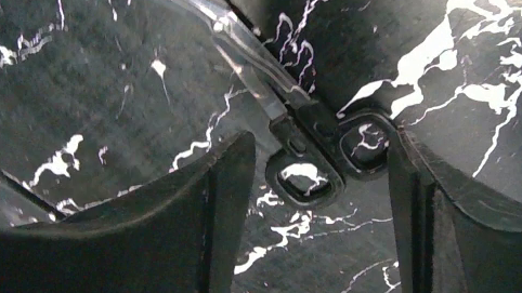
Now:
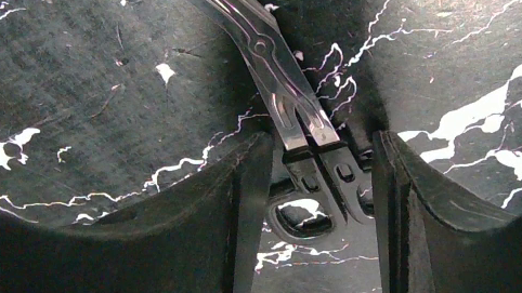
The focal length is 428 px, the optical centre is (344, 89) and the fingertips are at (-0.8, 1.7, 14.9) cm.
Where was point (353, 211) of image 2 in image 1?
[347, 169]
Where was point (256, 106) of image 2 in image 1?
[236, 83]
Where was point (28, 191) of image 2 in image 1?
[86, 193]
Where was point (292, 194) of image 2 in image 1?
[287, 159]
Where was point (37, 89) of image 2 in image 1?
[73, 101]
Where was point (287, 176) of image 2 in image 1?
[279, 144]
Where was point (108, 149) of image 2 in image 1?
[134, 145]
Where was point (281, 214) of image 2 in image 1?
[287, 185]
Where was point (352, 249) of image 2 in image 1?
[363, 212]
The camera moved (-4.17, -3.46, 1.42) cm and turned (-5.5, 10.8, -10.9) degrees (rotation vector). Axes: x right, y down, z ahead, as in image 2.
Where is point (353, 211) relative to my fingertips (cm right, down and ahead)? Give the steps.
Match in image 1: (347, 169)
Lens distortion: small
Corrected for the turn = (347, 169) rotated by (5.5, -10.8, 10.9) degrees = (255, 120)
Shift in x = 255 − 353 = -98 px
Pixels from centre = 255 − 344 = -89 px
Depth = (focal length × move right − pixels from centre × move ahead) / shift = (428 × (-4.17) − (-89) × 1.42) / (-98) = (-1784.76 − (-126.38)) / (-98) = -1658.38 / (-98) = 16.9 cm
Right of the camera = (x − centre x) × depth / focal length = (353 − 344) × 16.9 / 428 = 0.4 cm
Down from the camera = (y − centre y) × depth / focal length = (211 − 89) × 16.9 / 428 = 4.8 cm
From the fingertips = (right, down, depth) − fingertips = (0.4, 4.8, 16.9) − (-0.8, 1.7, 14.9) = (1.2, 3.1, 2.0) cm
Would the fingertips close on that exact spot? no
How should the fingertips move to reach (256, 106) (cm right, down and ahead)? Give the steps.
Match in image 1: (236, 83)
Lens distortion: small
Corrected for the turn = (236, 83) rotated by (5.5, -10.8, 10.9) degrees = (151, 10)
Shift in x = 151 − 256 = -105 px
Pixels from centre = 151 − 344 = -193 px
Depth = (focal length × move right − pixels from centre × move ahead) / shift = (428 × (-4.17) − (-193) × 1.42) / (-105) = (-1784.76 − (-274.06)) / (-105) = -1510.7 / (-105) = 14.4 cm
Right of the camera = (x − centre x) × depth / focal length = (256 − 344) × 14.4 / 428 = -3.0 cm
Down from the camera = (y − centre y) × depth / focal length = (106 − 89) × 14.4 / 428 = 0.6 cm
From the fingertips = (right, down, depth) − fingertips = (-3.0, 0.6, 14.4) − (-0.8, 1.7, 14.9) = (-2.2, -1.1, -0.5) cm
Would the fingertips close on that exact spot? maybe
